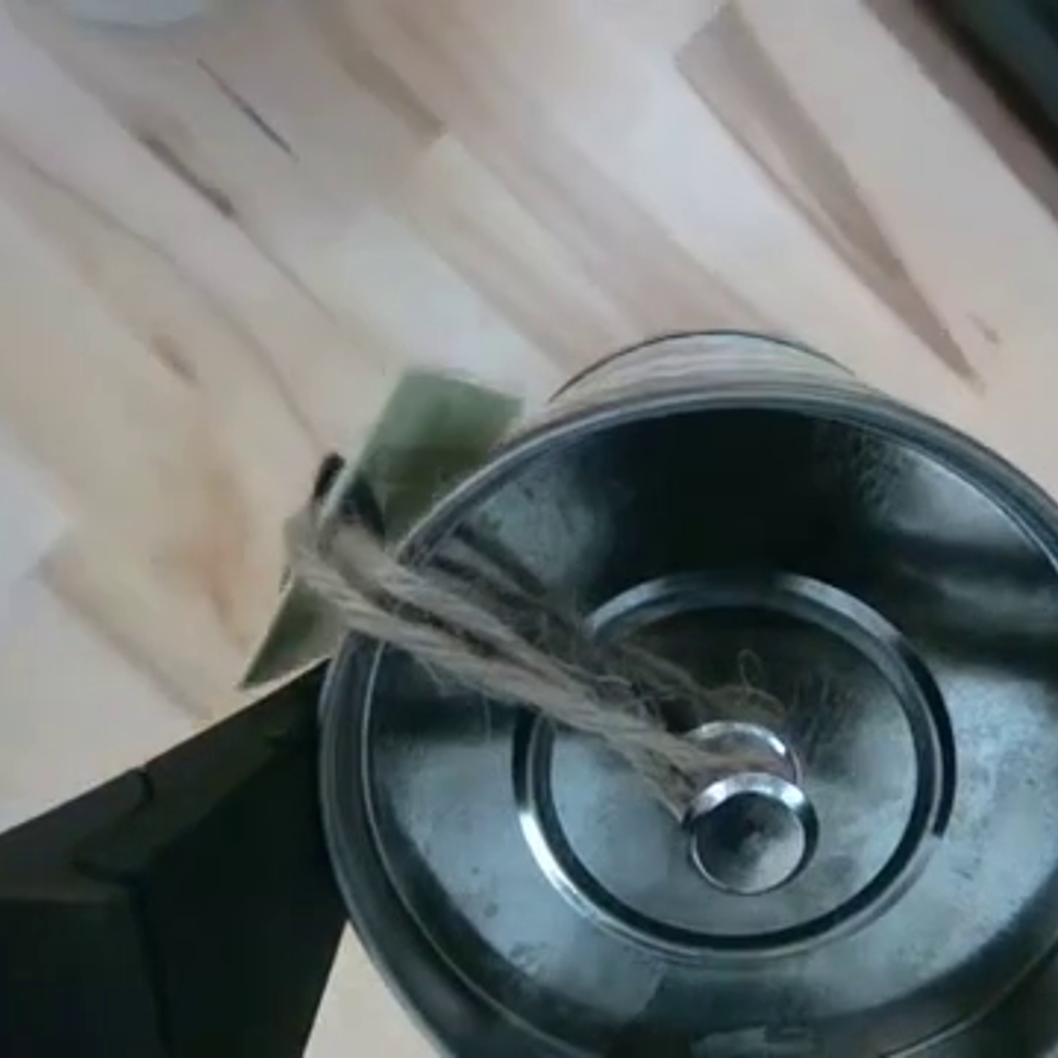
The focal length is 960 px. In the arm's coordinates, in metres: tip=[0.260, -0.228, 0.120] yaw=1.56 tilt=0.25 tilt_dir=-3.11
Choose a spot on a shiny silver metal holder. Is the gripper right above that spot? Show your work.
Shiny silver metal holder: at (742, 733)
Spot straight below the gripper: (709, 695)
Error right in the picture: about 0.001 m
Error up in the picture: about 0.004 m
Picture right, in the arm's axes = (cos(yaw), sin(yaw)) = (cos(1.56), sin(1.56)) = (0.011, 1.000)
Picture up, in the arm's axes = (-sin(yaw), cos(yaw)) = (-1.000, 0.011)
Move = error right * picture right + error up * picture up = 0.001 * (0.011, 1.000) + 0.004 * (-1.000, 0.011) = (-0.004, 0.001) m
Target = tip + move = (0.260, -0.228) + (-0.004, 0.001) = (0.256, -0.227) m
Length of the move = sqrt((-0.004)^2 + 0.001^2) = 0.004 m
Lined up (within 0.02 m)? 0.004 < 0.02, so yes
